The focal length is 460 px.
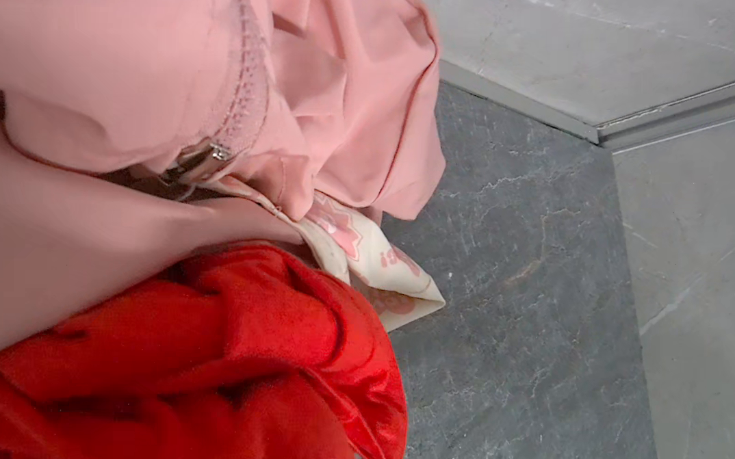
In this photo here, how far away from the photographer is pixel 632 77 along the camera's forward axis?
582mm

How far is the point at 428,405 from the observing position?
35.3 cm

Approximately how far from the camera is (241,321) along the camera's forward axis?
8.7 cm

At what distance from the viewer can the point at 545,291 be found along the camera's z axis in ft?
1.661

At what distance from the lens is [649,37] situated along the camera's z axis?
50.2 cm

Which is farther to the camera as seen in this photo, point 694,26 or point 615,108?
point 615,108

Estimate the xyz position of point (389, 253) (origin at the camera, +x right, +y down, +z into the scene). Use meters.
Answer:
(0.009, 0.013, 0.271)

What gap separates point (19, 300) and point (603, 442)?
23.04 inches

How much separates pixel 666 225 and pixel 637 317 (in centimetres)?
11.9

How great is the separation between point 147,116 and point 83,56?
17 mm

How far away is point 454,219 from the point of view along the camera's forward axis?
415mm

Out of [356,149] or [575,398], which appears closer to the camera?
[356,149]

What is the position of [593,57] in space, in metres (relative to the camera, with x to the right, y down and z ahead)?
(0.214, -0.159, 0.524)

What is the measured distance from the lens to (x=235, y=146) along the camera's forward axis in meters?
0.113

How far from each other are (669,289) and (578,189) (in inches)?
8.13

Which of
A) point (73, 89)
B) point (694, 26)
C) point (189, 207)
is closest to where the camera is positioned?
point (73, 89)

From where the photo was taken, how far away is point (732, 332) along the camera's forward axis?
65.0 cm

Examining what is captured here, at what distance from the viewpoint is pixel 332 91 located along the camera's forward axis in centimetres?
19.5

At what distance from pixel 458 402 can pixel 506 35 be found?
302 millimetres

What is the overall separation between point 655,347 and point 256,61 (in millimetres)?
731

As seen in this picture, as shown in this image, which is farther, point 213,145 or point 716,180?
point 716,180

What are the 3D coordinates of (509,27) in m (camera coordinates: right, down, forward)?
(0.115, -0.163, 0.441)

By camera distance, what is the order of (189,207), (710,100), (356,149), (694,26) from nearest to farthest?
(189,207) → (356,149) → (694,26) → (710,100)
